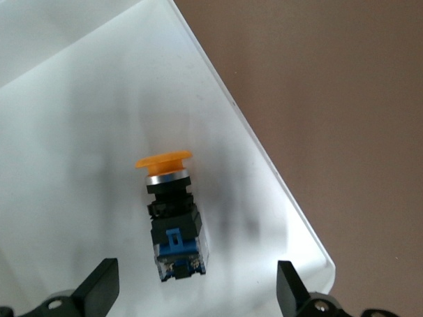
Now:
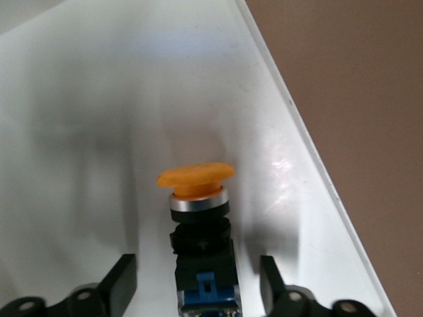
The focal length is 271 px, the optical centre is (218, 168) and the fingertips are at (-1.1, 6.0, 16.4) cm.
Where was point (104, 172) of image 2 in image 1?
[97, 160]
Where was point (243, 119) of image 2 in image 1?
[201, 120]
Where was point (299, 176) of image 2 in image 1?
[248, 159]
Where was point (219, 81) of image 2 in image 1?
[181, 93]
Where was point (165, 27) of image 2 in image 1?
[139, 58]
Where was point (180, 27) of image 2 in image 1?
[150, 57]
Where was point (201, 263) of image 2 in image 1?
[169, 222]
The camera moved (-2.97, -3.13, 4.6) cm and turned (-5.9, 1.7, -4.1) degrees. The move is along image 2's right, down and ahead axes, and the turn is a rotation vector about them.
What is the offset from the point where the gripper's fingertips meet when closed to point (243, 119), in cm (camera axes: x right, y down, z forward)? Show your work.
Same point in image 1: (201, 120)
Lens distortion: small
Corrected for the turn = (201, 120) rotated by (5.9, -1.7, 4.1) degrees = (197, 89)
Parallax in x = 197 - 243 = -46 px
Pixels from centre = 197 - 218 = -21 px
Depth = (focal length * move right - pixels from centre * move ahead) / parallax = (271 * (-2.97) - (-21) * 4.6) / (-46) = (-804.87 - (-96.6)) / (-46) = -708.27 / (-46) = 15.4 cm
Right of the camera = (x - centre x) * depth / focal length = (243 - 218) * 15.4 / 271 = 1.4 cm
Down from the camera = (y - centre y) * depth / focal length = (119 - 168) * 15.4 / 271 = -2.8 cm
Offset = (right, down, depth) - fingertips = (1.4, -2.8, 15.4) - (-1.1, 6.0, 16.4) = (2.5, -8.8, -1.0) cm
If I closed now, would that point be between the fingertips? no
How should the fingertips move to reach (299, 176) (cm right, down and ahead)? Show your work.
Same point in image 1: (248, 159)
Lens distortion: small
Corrected for the turn = (248, 159) rotated by (5.9, -1.7, 4.1) degrees = (242, 133)
Parallax in x = 242 - 299 = -57 px
Pixels from centre = 242 - 218 = 24 px
Depth = (focal length * move right - pixels from centre * move ahead) / parallax = (271 * (-2.97) - 24 * 4.6) / (-57) = (-804.87 - 110.4) / (-57) = -915.27 / (-57) = 16.1 cm
Right of the camera = (x - centre x) * depth / focal length = (299 - 218) * 16.1 / 271 = 4.8 cm
Down from the camera = (y - centre y) * depth / focal length = (176 - 168) * 16.1 / 271 = 0.5 cm
Offset = (right, down, depth) - fingertips = (4.8, 0.5, 16.1) - (-1.1, 6.0, 16.4) = (5.9, -5.5, -0.3) cm
If I closed now, would that point be between the fingertips? no
